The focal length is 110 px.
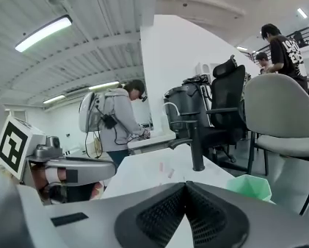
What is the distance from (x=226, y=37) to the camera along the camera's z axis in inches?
159.25

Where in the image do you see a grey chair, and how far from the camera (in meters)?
(288, 118), 0.233 meters

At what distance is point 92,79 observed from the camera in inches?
156.07

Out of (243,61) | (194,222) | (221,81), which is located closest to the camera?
(194,222)

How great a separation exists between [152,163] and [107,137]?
0.750m

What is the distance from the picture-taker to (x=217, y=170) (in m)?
0.307

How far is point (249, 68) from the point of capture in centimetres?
290.9

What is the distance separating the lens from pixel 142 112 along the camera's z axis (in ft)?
16.908

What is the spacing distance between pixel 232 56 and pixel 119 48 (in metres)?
2.913

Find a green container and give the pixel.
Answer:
(252, 188)

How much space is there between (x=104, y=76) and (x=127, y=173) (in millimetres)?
4365

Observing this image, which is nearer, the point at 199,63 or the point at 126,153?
the point at 126,153

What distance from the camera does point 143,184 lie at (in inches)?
14.92

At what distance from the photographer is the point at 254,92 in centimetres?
36.9

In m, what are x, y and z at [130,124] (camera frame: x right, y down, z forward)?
(-0.236, 0.007, 1.112)

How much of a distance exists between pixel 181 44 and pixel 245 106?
3097mm

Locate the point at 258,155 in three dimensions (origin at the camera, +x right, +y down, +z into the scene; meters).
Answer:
(1.187, 0.372, 0.896)

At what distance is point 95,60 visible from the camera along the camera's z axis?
3.084 meters

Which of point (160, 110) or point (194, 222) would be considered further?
point (160, 110)
